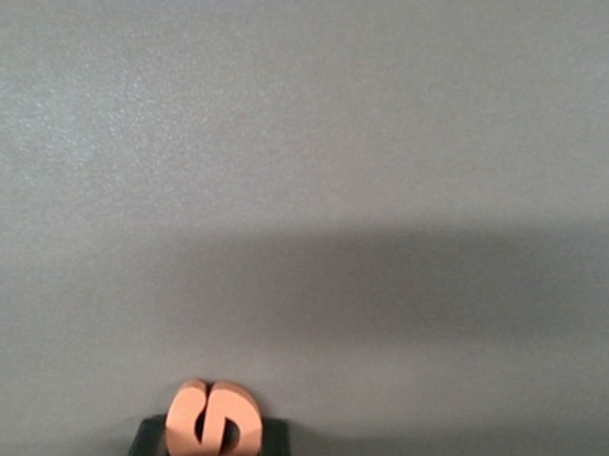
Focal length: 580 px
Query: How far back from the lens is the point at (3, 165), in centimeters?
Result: 15.2
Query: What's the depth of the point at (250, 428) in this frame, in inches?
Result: 5.7
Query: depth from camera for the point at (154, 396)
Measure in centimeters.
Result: 15.6
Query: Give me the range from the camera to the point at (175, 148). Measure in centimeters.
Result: 15.4
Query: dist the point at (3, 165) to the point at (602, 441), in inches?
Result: 7.0
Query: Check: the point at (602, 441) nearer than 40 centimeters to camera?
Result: yes
